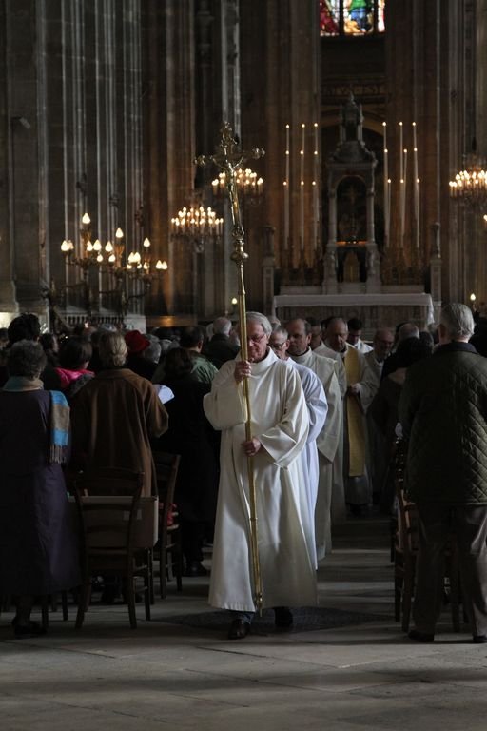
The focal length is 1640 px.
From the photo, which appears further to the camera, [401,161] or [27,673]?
[401,161]

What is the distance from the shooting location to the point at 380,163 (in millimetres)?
60094

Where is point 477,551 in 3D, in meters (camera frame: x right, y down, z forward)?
(1.26, 1.00, 8.84)

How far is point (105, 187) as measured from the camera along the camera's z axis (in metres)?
31.5

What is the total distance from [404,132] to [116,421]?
115 ft

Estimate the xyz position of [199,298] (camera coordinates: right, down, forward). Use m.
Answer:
(-1.08, -1.64, 40.03)

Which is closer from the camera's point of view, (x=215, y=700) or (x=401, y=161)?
(x=215, y=700)

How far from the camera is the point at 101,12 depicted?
31.2 metres

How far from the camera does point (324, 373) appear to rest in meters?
13.5

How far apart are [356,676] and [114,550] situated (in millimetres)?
2121

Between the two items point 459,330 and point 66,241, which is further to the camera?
point 66,241

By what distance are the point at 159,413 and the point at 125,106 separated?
25.1m

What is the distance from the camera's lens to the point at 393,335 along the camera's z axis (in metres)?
17.2

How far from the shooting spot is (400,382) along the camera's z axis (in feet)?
42.1

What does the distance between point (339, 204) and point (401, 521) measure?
30.6 metres

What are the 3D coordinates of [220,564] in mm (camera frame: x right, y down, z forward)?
(-130, 1112, 9141)

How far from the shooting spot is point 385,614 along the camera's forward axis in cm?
995

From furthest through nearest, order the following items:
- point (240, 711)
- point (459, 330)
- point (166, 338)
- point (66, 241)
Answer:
point (66, 241), point (166, 338), point (459, 330), point (240, 711)

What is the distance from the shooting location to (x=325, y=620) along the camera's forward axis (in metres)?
9.73

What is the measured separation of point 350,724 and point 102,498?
3082mm

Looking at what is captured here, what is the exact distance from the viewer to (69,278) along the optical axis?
2903cm

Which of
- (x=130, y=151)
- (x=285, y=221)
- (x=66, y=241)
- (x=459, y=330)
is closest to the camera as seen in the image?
(x=459, y=330)

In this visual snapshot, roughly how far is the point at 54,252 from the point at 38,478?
63.9 feet
